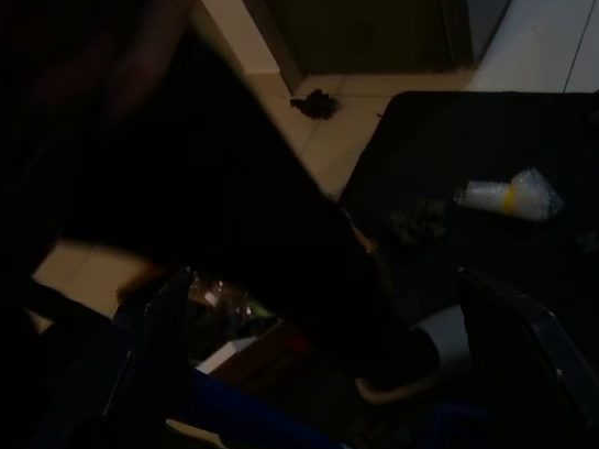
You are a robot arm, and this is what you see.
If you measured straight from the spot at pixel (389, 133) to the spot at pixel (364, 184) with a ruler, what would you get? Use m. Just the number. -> 0.147
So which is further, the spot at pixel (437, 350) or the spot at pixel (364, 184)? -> spot at pixel (364, 184)
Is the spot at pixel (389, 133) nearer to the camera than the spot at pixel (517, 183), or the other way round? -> spot at pixel (517, 183)
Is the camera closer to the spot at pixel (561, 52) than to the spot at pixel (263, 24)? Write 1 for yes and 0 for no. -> 1
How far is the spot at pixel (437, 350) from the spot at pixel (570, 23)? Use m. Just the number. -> 0.816
